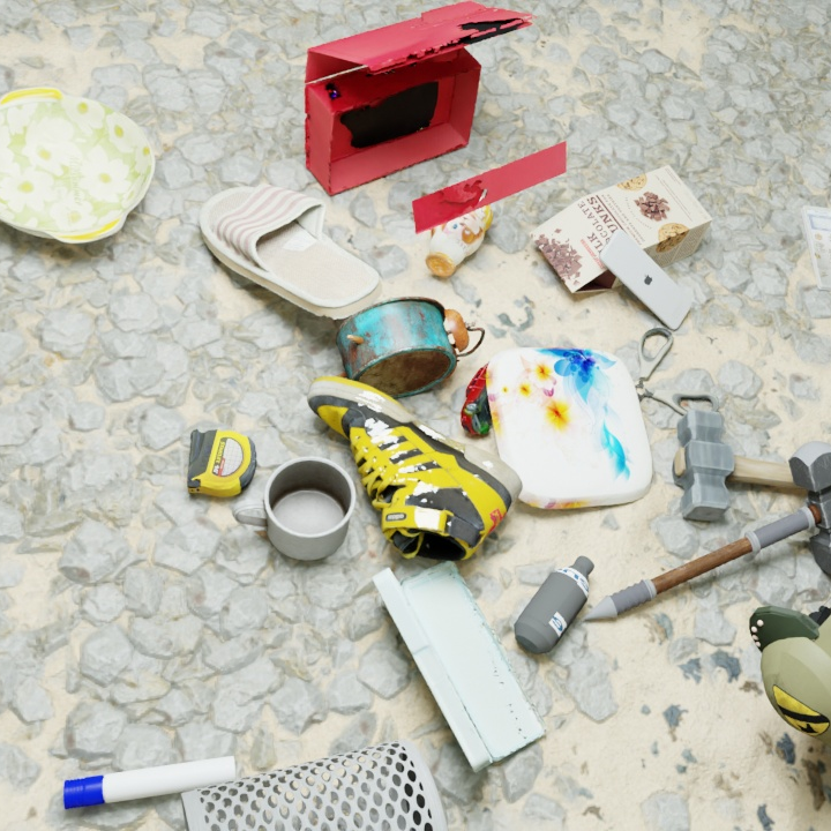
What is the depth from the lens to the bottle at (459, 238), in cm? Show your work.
Opposite edges: (427, 267), (490, 206)
Real size across the view ~ 10.2 cm
Size in the image = sqrt((490 - 427)**2 + (267 - 206)**2) = 88 px
Focal length ~ 1060 px
Depth = focal length * real size / size in the image = 1060 * 10.2 / 88 = 122.9 cm
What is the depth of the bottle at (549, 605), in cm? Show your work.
Opposite edges: (589, 558), (523, 649)
Real size across the view ~ 11.2 cm
Size in the image = sqrt((589 - 523)**2 + (649 - 558)**2) = 112 px
Depth = focal length * real size / size in the image = 1060 * 11.2 / 112 = 106.0 cm
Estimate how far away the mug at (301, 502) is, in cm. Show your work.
Opposite edges: (233, 509), (354, 509)
Real size across the view ~ 11.6 cm
Size in the image = 354 - 233 = 121 px
Depth = focal length * real size / size in the image = 1060 * 11.6 / 121 = 101.6 cm
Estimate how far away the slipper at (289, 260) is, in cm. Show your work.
Opposite edges: (207, 200), (379, 291)
Real size across the view ~ 20.8 cm
Size in the image = sqrt((379 - 207)**2 + (291 - 200)**2) = 195 px
Depth = focal length * real size / size in the image = 1060 * 20.8 / 195 = 113.1 cm
